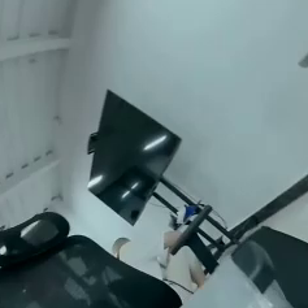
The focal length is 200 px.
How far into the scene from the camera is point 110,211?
283.8 centimetres

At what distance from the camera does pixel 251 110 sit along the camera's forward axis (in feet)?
4.283

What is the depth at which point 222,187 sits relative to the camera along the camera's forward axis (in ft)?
5.364

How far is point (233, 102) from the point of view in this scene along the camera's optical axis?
1.362m

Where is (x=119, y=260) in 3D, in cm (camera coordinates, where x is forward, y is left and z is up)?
(65.2, 14.0, -39.0)

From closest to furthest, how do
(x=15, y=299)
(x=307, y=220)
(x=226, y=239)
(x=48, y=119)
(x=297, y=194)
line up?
(x=15, y=299) → (x=307, y=220) → (x=297, y=194) → (x=226, y=239) → (x=48, y=119)

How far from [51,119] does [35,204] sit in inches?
65.05

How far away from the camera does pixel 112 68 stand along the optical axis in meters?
1.847

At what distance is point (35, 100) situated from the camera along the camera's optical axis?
2.257 meters

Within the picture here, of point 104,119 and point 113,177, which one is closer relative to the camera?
point 104,119

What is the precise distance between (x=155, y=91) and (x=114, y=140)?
528 mm

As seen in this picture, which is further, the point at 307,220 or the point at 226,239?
the point at 226,239

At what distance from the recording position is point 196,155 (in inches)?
66.22

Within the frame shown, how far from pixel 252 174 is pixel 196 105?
0.691 meters

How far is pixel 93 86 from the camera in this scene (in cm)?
207.3

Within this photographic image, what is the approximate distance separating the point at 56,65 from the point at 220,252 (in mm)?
2680

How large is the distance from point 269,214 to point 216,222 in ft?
1.565

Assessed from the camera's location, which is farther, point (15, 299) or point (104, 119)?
point (104, 119)

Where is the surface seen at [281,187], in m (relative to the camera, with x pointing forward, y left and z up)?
(1.325, -0.983, -0.212)

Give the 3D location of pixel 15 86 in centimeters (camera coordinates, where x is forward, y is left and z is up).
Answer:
(192.5, 144.7, 78.7)

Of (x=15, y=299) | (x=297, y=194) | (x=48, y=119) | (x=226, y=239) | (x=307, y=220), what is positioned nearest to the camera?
(x=15, y=299)

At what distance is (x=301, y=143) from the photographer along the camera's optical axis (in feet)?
3.801

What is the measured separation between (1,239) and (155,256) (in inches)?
35.90
